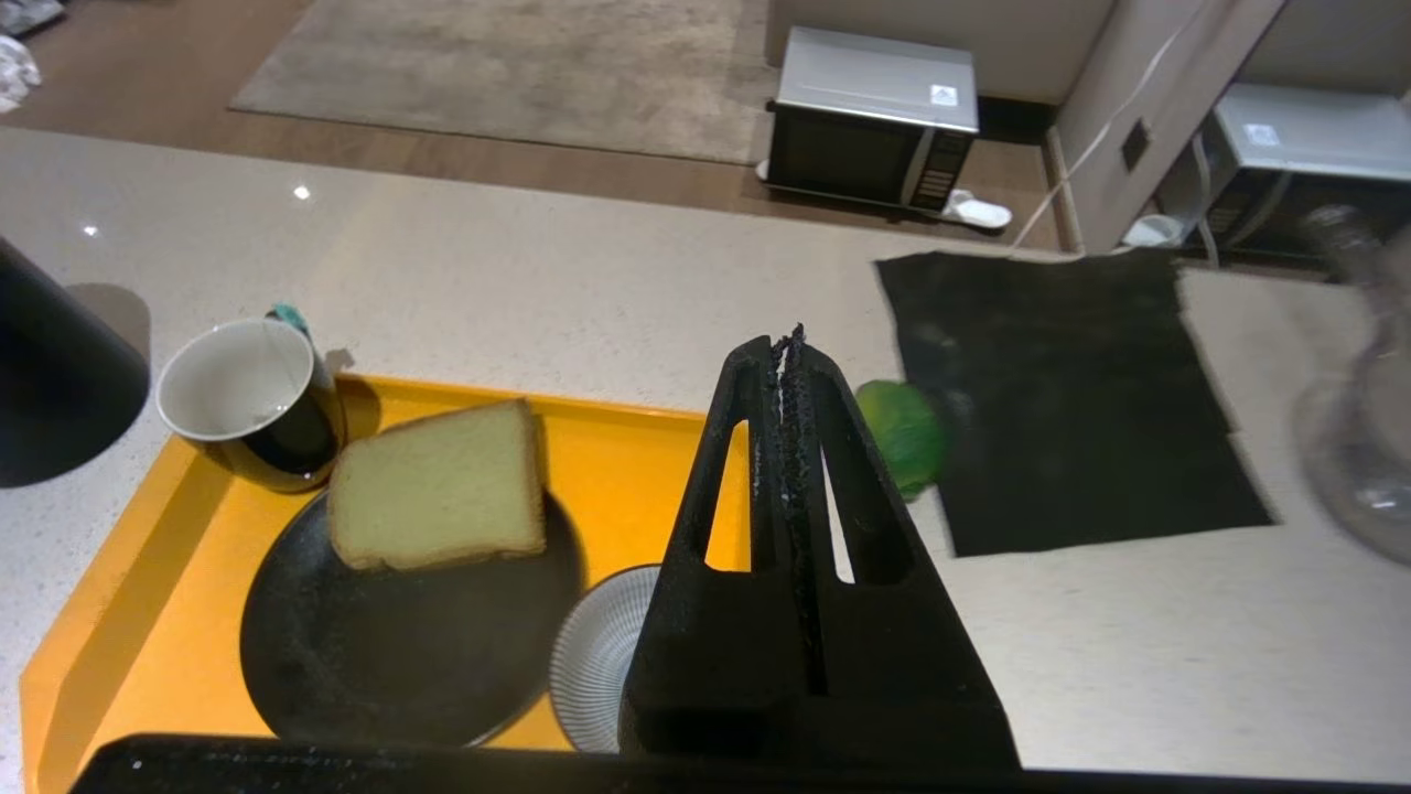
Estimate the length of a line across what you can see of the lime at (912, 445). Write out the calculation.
Actual size ≈ 7.8 cm
Edge pixels: (884, 379), (929, 485)
Size in pixels = √((929 − 884)² + (485 − 379)²) = 115 px
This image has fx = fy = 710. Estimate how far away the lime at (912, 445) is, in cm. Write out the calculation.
Distance = focal length × actual size ÷ size in pixels = 710 × 7.8 ÷ 115 = 48.2 cm
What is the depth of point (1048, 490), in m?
0.522
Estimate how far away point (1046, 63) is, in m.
1.883
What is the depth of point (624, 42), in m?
2.243
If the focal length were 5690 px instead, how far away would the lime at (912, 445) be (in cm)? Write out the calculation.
Distance = focal length × actual size ÷ size in pixels = 5690 × 7.8 ÷ 115 = 385.9 cm
